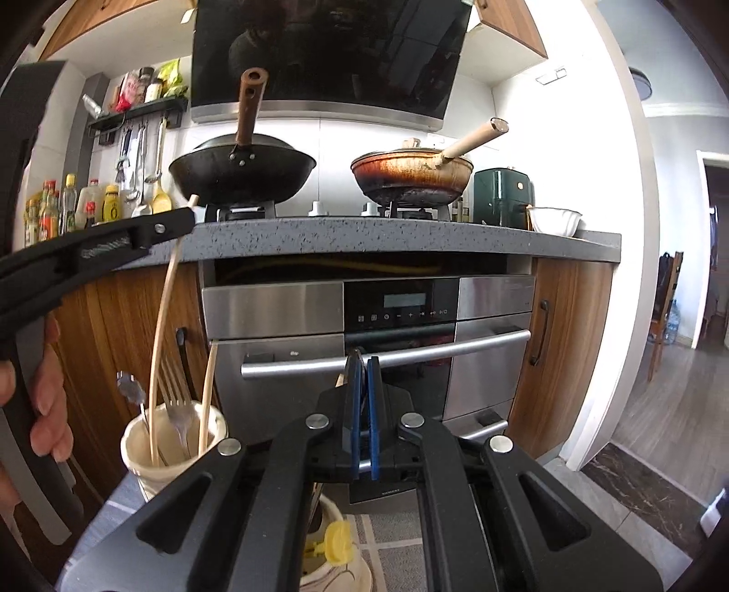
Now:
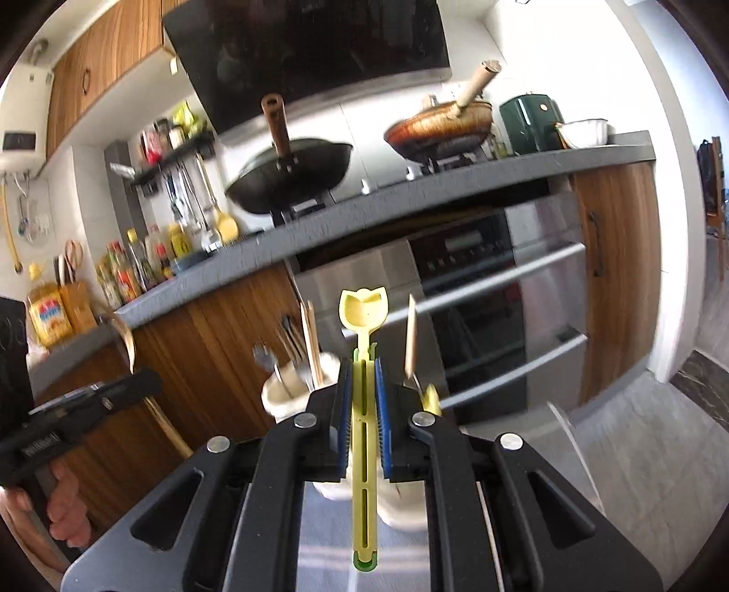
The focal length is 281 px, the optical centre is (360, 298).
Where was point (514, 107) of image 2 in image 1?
[490, 177]
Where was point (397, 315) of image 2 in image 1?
[307, 363]
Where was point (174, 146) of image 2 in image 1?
[146, 100]
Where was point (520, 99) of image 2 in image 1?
[499, 171]
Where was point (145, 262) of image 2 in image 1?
[71, 215]
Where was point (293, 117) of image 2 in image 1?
[270, 115]
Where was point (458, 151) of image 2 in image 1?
[422, 203]
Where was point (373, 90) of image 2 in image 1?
[359, 117]
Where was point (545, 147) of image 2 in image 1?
[509, 224]
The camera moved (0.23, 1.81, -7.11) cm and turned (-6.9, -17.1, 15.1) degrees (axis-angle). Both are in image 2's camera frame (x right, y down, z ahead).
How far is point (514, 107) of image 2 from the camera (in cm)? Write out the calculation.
Match in image 1: (490, 177)
Lens distortion: too large to triangulate
Depth by eye ≈ 72.8 cm
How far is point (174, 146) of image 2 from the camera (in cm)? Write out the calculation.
Match in image 1: (146, 100)
Lens distortion: too large to triangulate
Depth by eye ≈ 74.0 cm
